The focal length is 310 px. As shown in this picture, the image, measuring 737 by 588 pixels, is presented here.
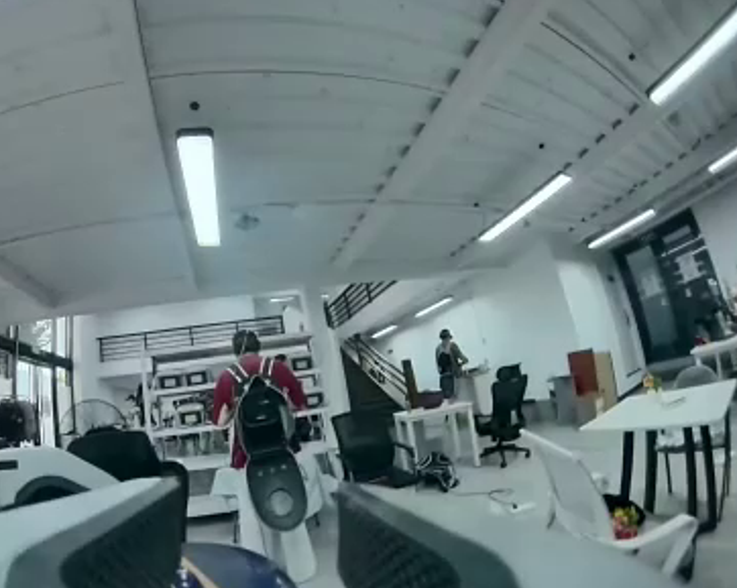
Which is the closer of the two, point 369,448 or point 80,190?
point 80,190

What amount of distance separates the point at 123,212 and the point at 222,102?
1.262 meters

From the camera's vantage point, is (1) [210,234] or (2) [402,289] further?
(2) [402,289]

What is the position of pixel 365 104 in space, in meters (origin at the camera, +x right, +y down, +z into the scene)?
(0.042, -1.249, 1.967)

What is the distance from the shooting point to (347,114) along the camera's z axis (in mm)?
1996

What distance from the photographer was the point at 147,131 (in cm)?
130.3

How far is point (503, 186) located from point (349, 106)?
2.150m

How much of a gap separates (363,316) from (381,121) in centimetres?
378.6

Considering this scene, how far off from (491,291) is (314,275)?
2.997m

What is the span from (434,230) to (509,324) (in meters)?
2.092

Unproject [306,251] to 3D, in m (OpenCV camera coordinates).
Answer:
(-0.718, -0.521, 3.643)

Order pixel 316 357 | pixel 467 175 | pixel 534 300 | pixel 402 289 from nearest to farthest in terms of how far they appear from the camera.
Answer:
pixel 467 175 → pixel 316 357 → pixel 534 300 → pixel 402 289

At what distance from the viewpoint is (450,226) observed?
13.228 ft

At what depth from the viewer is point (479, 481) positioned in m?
2.843

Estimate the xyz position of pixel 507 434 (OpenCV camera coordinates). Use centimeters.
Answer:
(159.4, 145.1, 323.2)

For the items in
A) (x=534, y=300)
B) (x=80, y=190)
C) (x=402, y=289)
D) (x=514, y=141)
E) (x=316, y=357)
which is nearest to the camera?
(x=80, y=190)

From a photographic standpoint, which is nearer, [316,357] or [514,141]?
[514,141]

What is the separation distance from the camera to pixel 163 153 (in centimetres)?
149.9

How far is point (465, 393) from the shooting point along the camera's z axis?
514.8 cm

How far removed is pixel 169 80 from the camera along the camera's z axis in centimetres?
126.6

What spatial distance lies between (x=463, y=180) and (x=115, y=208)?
3.149 m

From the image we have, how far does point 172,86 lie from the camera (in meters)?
1.304

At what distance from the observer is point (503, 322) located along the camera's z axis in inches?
199.89
